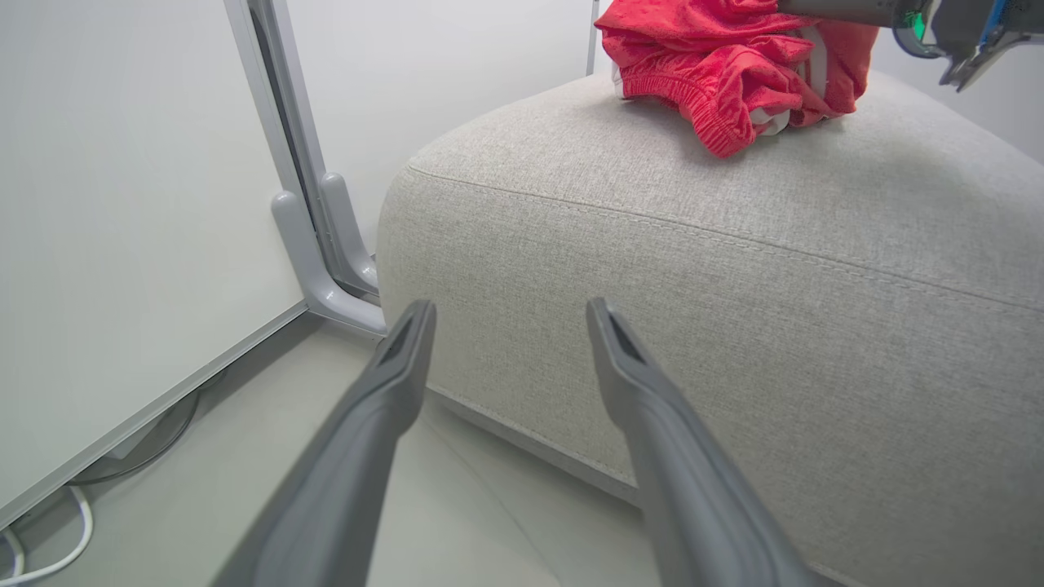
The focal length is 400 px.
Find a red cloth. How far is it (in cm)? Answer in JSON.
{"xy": [708, 54], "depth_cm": 27.8}
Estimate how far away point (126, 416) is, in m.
0.418
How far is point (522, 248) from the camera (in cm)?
27.8
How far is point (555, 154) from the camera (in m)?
0.298
